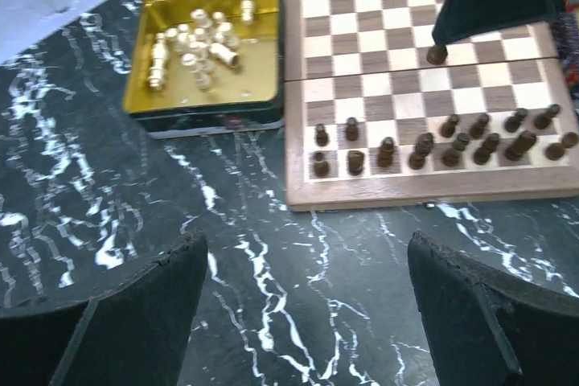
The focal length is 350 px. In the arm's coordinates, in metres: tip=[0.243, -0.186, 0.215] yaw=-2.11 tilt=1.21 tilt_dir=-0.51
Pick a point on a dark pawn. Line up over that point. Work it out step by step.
Dark pawn: pixel (513, 122)
Where the gripper would land: (328, 282)
Offset right in the image ≈ 0.181 m
Offset up in the image ≈ 0.143 m
Image right, in the arm's axes = (cos(yaw), sin(yaw)) = (cos(-2.11), sin(-2.11)) = (-0.513, -0.858)
Image up, in the arm's axes = (-sin(yaw), cos(yaw)) = (0.858, -0.513)
Move = offset right × image right + offset up × image up = 0.181 × (-0.513, -0.858) + 0.143 × (0.858, -0.513) = (0.030, -0.229) m
New position = tip + move = (0.243, -0.186) + (0.030, -0.229) = (0.273, -0.415) m
Distance to move = √(0.030² + (-0.229)²) = 0.231 m
Lined up before the move (within 0.02 m)? 0.231 ≥ 0.02, so no
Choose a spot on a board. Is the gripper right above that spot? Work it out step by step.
Board: pixel (350, 36)
Where the gripper would land: (328, 282)
Offset right in the image ≈ 0.031 m
Offset up in the image ≈ 0.271 m
Image right, in the arm's axes = (cos(yaw), sin(yaw)) = (cos(-2.11), sin(-2.11)) = (-0.513, -0.858)
Image up, in the arm's axes = (-sin(yaw), cos(yaw)) = (0.858, -0.513)
Move = offset right × image right + offset up × image up = 0.031 × (-0.513, -0.858) + 0.271 × (0.858, -0.513) = (0.217, -0.166) m
New position = tip + move = (0.243, -0.186) + (0.217, -0.166) = (0.460, -0.352) m
Distance to move = √(0.217² + (-0.166)²) = 0.273 m
Lined up (within 0.02 m)? 0.273 ≥ 0.02, so no
